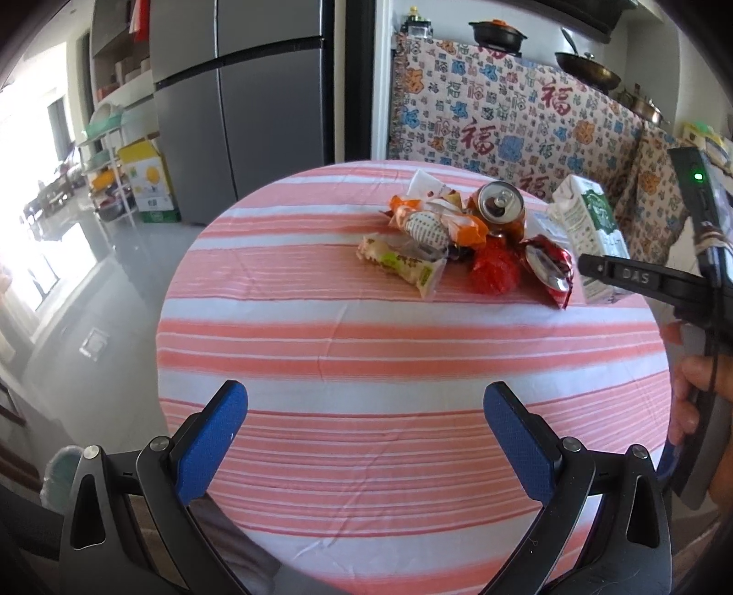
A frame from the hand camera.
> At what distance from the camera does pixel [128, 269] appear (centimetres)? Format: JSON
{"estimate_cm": 103.4}
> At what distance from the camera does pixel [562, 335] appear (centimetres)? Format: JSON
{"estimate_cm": 24.1}
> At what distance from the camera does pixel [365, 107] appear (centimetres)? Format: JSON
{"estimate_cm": 71.6}
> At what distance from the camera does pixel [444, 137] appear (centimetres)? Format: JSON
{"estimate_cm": 78.8}
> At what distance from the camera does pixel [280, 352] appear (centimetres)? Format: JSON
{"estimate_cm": 21.2}
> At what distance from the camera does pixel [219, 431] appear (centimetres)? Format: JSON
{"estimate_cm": 8.3}
